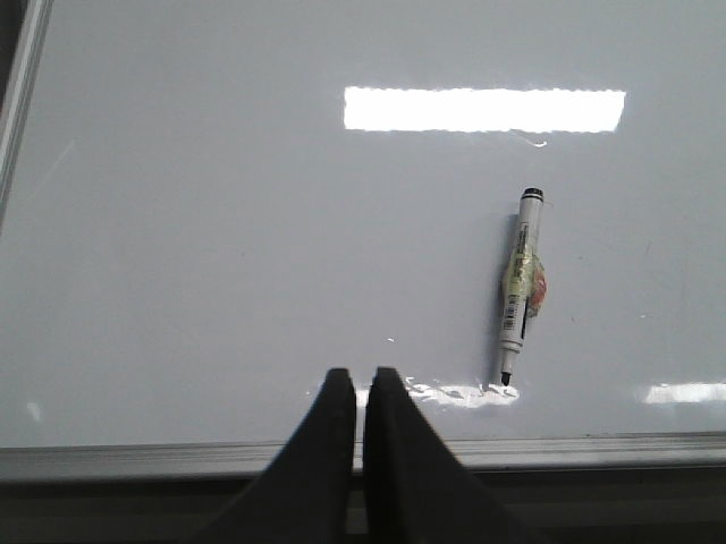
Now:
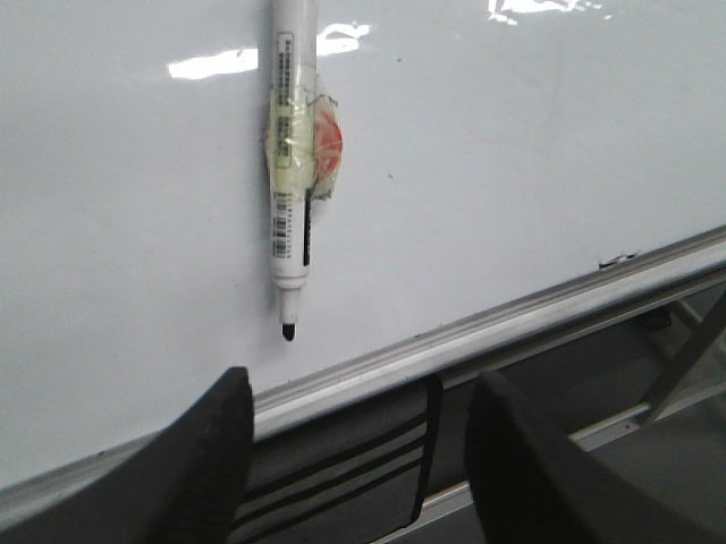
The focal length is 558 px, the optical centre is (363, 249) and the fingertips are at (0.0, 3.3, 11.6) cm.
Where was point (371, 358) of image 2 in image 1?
[553, 440]
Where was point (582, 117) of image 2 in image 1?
[703, 314]
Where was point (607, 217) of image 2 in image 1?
out of view
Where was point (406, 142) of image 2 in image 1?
[584, 302]
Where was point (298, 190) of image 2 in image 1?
[523, 295]
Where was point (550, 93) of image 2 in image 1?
[679, 294]
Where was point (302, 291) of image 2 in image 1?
[517, 356]
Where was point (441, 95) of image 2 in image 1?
[606, 281]
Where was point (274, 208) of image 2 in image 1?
[507, 303]
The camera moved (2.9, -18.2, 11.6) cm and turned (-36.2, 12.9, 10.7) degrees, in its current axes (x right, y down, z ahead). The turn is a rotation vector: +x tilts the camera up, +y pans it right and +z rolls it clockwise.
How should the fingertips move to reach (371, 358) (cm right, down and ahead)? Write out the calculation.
In image 1: (553, 440)
Lens distortion: small
Corrected for the turn = (553, 440) rotated by (36.2, -12.9, -10.7) degrees = (415, 49)
Shift in y = 49 - 358 = -309 px
Pixels from centre = 49 - 249 = -200 px
Depth = (focal length * move down - pixels from centre * move ahead) / shift = (558 * (-18.2) - (-200) * 11.6) / (-309) = (-10155.6 - (-2320)) / (-309) = -7835.6 / (-309) = 25.4 cm
Right of the camera = (x - centre x) * depth / focal length = (371 - 363) * 25.4 / 558 = 0.4 cm
Down from the camera = (y - centre y) * depth / focal length = (358 - 249) * 25.4 / 558 = 5.0 cm
Offset = (right, down, depth) - fingertips = (0.4, 5.0, 25.4) - (0.0, 3.3, 11.6) = (0.4, 1.7, 13.8) cm
Is that point where the fingertips would close? no
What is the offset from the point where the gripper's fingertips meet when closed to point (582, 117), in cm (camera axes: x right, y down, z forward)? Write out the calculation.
In image 1: (703, 314)
Lens distortion: small
Corrected for the turn = (703, 314) rotated by (36.2, -12.9, -10.7) degrees = (559, -114)
Shift in y = -114 - 117 = -231 px
Pixels from centre = -114 - 249 = -363 px
Depth = (focal length * move down - pixels from centre * move ahead) / shift = (558 * (-18.2) - (-363) * 11.6) / (-231) = (-10155.6 - (-4210.8)) / (-231) = -5944.8 / (-231) = 25.7 cm
Right of the camera = (x - centre x) * depth / focal length = (582 - 363) * 25.7 / 558 = 10.1 cm
Down from the camera = (y - centre y) * depth / focal length = (117 - 249) * 25.7 / 558 = -6.1 cm
Offset = (right, down, depth) - fingertips = (10.1, -6.1, 25.7) - (0.0, 3.3, 11.6) = (10.1, -9.4, 14.1) cm
Is that point where the fingertips would close? no
